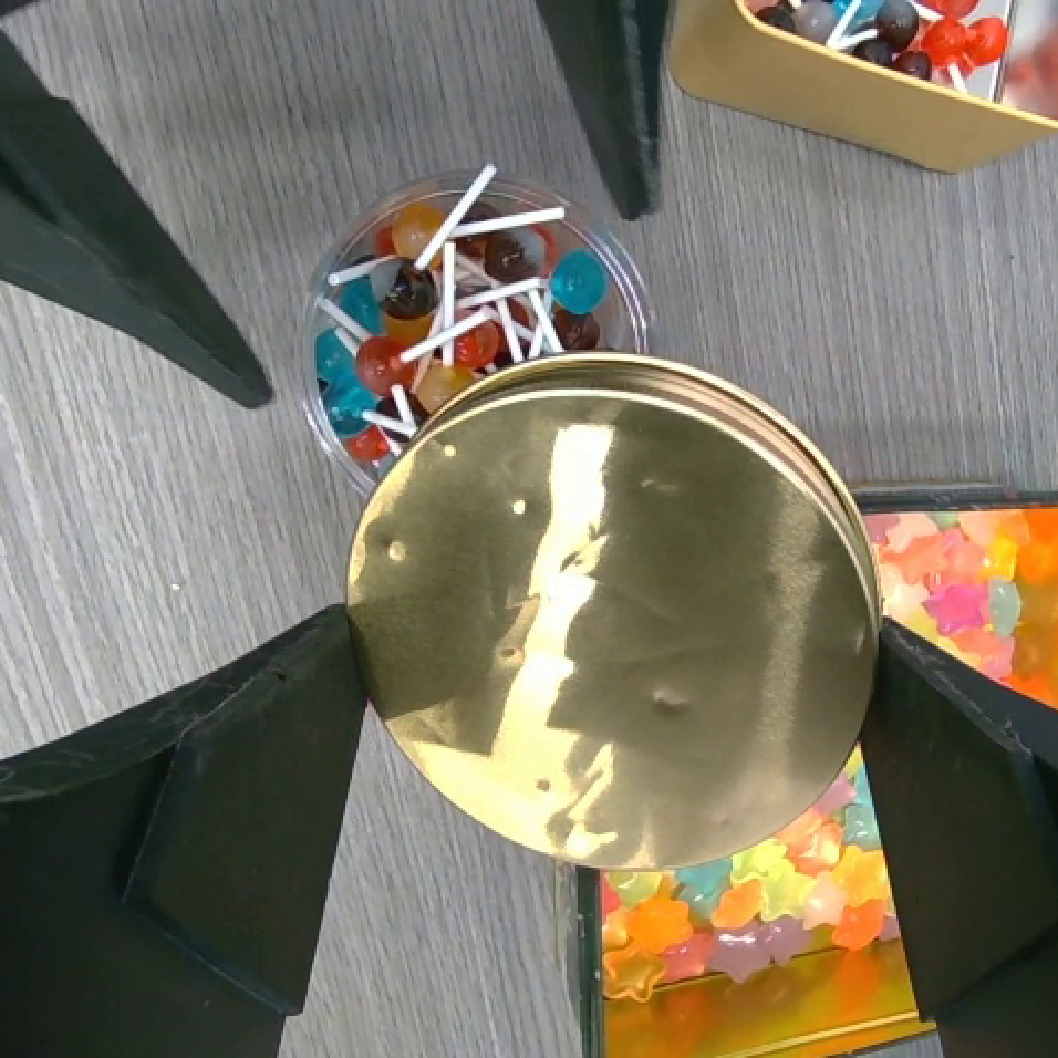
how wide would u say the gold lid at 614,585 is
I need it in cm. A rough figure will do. About 8 cm.
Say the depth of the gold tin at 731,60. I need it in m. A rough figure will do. About 0.23 m.
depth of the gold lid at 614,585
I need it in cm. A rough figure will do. About 12 cm.
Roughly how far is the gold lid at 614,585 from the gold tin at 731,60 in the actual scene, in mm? About 176 mm.
